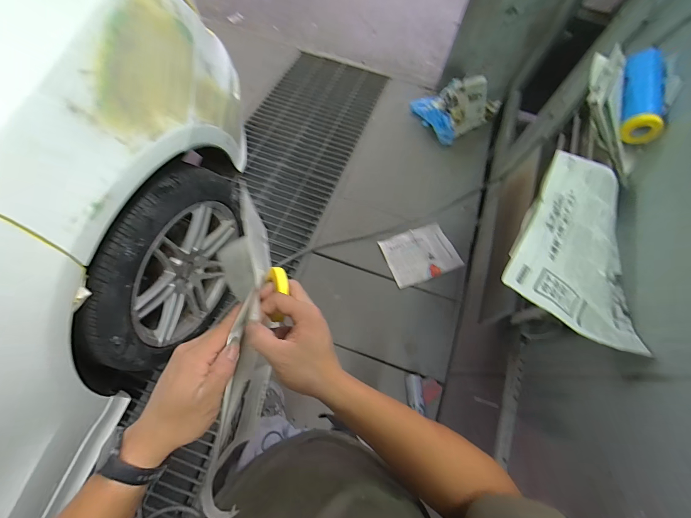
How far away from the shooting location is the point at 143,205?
0.819 meters

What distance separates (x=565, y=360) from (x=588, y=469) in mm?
201

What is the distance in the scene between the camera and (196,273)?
116.6 cm

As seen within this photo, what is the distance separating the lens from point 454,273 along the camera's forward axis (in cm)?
151.3

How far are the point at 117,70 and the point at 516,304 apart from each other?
106.8 centimetres

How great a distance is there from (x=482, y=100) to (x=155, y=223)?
174.4 cm

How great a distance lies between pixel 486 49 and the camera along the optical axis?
1.594 metres

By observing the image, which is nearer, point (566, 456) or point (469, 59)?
point (566, 456)

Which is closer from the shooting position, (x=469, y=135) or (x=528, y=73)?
(x=528, y=73)

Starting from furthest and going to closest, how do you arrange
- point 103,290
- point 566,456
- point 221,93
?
point 221,93
point 103,290
point 566,456

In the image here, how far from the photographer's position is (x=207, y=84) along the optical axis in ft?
2.888

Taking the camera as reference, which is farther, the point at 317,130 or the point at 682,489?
the point at 317,130

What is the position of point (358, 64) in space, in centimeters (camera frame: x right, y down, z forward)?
(9.3, -134.7, 215.3)

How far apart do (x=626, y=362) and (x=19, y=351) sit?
1.117 meters

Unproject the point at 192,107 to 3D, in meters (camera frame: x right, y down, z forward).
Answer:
(-0.409, -0.404, 0.830)

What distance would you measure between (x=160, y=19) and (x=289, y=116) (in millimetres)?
1227

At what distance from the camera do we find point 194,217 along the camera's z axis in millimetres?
1031

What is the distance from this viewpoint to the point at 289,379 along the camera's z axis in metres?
0.309

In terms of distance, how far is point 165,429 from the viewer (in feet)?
0.963

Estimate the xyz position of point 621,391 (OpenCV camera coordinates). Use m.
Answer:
(0.493, 0.237, 0.556)

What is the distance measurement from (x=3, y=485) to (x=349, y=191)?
1.518m

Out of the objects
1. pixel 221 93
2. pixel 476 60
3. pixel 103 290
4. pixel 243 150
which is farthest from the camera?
pixel 476 60

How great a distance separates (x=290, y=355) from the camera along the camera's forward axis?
31.3cm
